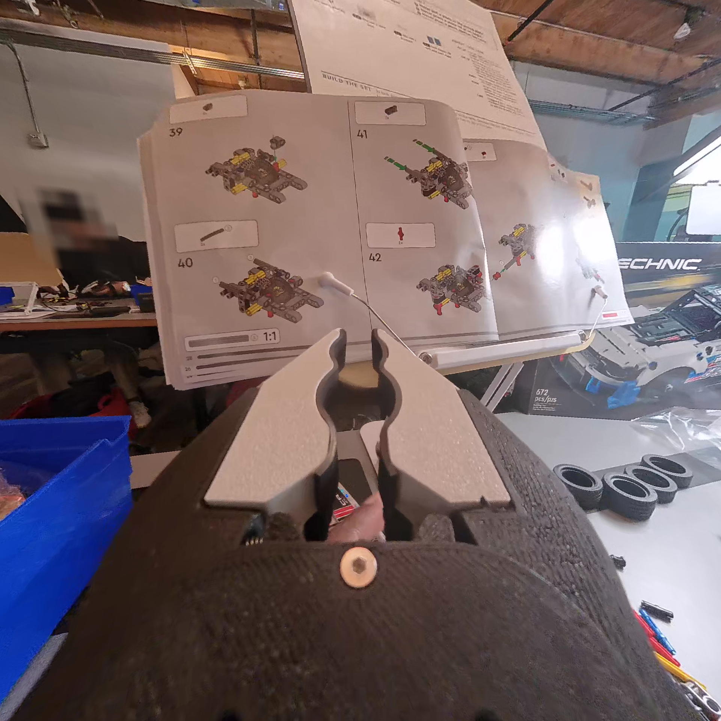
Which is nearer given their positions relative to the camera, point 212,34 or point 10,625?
point 10,625

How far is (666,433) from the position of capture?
0.428 m

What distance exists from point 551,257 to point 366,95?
0.220 m

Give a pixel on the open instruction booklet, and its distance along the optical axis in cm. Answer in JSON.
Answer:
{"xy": [312, 234], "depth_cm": 21.5}

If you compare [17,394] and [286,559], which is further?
[17,394]

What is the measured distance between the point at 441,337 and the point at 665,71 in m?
6.150

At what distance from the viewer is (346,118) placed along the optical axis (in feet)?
0.741

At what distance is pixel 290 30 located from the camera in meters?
3.193

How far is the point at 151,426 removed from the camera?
1.788 meters

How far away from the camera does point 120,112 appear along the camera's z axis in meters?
3.256

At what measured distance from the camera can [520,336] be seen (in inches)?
10.35

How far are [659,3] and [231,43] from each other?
4405 mm

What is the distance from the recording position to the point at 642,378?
448 millimetres

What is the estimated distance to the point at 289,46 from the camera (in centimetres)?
332.0

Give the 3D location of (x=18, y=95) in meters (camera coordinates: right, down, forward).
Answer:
(-3.445, -2.670, 3.048)

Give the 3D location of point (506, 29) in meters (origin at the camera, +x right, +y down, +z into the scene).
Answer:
(1.511, -3.442, 3.142)

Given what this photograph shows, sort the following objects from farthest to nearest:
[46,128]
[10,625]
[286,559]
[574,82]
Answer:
[574,82] > [46,128] > [10,625] > [286,559]

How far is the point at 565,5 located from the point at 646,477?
4871 millimetres
